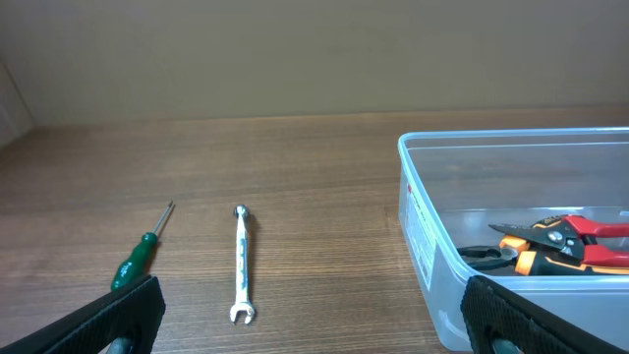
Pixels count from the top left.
Check whether the distance from the camera to the surface at (543, 68) exceeds 42 cm.
Yes.
Quick sanity check: the surface at (201, 80) more than 100 cm out from the camera?
No.
farther from camera: the surface at (95, 106) or the surface at (166, 159)?
surface at (95, 106)
